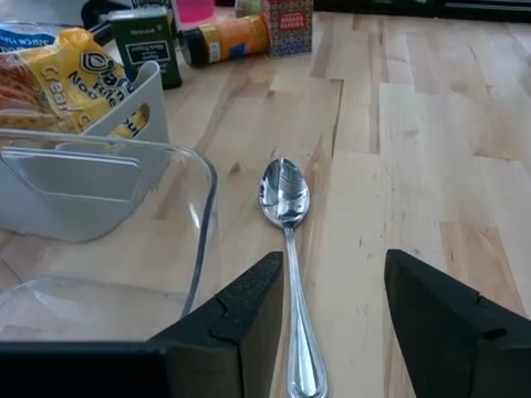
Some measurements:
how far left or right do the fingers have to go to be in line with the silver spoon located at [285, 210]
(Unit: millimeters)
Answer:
Something like 23 mm left.
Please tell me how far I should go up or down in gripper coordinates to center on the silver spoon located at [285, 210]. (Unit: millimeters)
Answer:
Shift 40 mm down.
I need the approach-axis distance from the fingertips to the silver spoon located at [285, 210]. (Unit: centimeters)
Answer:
14.9 cm or so.
